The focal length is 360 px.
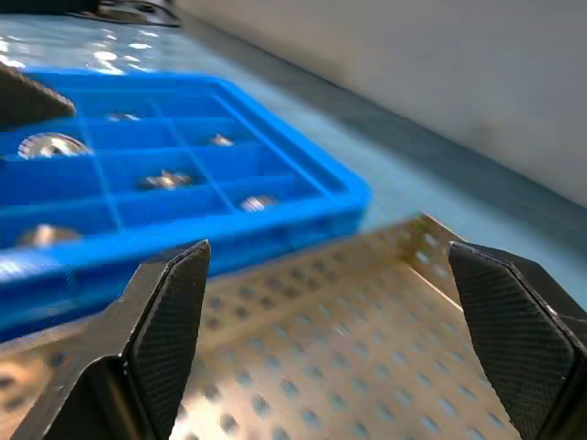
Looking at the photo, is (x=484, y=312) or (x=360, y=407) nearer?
(x=484, y=312)

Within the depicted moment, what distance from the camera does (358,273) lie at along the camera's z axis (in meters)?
0.22

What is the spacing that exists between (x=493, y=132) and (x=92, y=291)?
455 mm

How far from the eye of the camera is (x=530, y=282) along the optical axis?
72 millimetres

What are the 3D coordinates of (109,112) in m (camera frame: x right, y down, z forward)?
(-0.145, -0.088, 0.291)

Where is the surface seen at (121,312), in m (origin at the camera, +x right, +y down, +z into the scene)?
(-0.030, 0.017, 0.065)

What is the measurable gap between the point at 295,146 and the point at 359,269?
0.09m

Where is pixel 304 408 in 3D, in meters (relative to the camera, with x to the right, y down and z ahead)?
(0.007, 0.081, 0.154)

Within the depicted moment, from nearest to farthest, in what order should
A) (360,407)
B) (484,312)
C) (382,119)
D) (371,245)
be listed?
(484,312) → (360,407) → (371,245) → (382,119)

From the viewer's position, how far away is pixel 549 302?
0.218 feet

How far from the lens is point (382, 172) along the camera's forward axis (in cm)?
36.3

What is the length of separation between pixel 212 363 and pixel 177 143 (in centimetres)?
16.8

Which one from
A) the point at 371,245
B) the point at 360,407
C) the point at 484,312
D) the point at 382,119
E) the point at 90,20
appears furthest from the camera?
the point at 90,20

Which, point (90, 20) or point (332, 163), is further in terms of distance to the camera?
point (90, 20)

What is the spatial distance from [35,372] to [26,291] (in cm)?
3.1

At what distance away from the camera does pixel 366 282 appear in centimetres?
22.2

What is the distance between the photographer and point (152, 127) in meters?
0.26

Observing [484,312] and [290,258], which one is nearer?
[484,312]

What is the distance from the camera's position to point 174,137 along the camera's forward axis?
268 millimetres

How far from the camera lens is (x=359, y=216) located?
21.6 centimetres

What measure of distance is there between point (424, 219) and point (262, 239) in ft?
0.34

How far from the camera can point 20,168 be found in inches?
7.44

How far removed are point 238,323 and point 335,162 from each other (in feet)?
0.38
